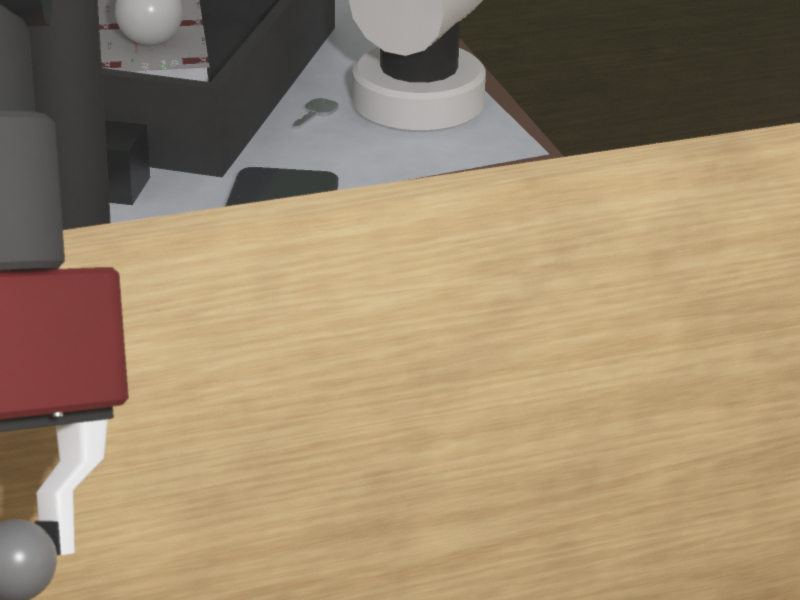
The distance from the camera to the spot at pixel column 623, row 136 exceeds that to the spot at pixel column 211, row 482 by 2.19 m.
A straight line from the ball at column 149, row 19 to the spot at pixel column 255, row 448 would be 0.62 m long.
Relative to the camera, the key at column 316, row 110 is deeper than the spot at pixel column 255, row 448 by 0.51 m.
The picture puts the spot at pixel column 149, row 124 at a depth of 1.41 m.
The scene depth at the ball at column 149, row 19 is 1.52 m.
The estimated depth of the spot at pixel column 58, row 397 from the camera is 0.80 m.
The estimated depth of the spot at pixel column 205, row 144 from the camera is 1.41 m.
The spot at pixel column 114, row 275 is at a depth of 0.83 m.
